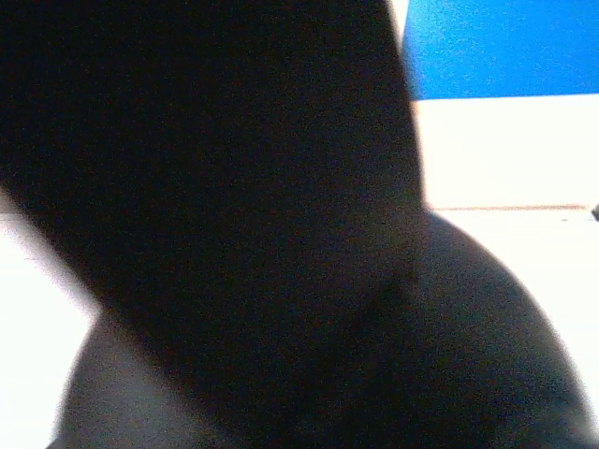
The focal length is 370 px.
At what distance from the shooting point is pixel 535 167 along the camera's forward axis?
38.1 centimetres

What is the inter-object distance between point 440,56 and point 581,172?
0.213 m

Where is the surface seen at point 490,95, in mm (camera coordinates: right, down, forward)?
(174, -116, 328)

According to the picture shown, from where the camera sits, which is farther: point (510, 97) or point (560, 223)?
point (560, 223)

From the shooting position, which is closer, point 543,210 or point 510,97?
point 510,97

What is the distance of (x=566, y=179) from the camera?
389mm

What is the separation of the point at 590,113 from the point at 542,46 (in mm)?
91

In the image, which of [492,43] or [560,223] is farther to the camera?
[560,223]

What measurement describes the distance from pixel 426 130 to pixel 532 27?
11.1cm

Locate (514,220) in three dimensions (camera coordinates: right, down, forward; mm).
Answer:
(241, -5, 406)

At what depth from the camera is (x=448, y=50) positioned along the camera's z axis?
30.1cm

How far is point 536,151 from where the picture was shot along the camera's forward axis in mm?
366

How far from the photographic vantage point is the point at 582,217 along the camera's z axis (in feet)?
1.325

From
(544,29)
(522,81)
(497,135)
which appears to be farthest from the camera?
(497,135)

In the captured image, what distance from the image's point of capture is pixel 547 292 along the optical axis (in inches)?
13.50

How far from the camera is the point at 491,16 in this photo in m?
0.282

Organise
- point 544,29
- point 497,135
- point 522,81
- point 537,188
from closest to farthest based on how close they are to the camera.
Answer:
point 544,29, point 522,81, point 497,135, point 537,188

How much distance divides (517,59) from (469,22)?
0.056 m

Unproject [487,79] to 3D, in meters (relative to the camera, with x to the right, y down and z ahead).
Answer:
(0.165, -0.127, 0.317)

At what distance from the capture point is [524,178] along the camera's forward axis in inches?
15.36

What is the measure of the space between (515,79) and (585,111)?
8.1cm

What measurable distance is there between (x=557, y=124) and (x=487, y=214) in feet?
0.372

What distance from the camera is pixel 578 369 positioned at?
294 millimetres
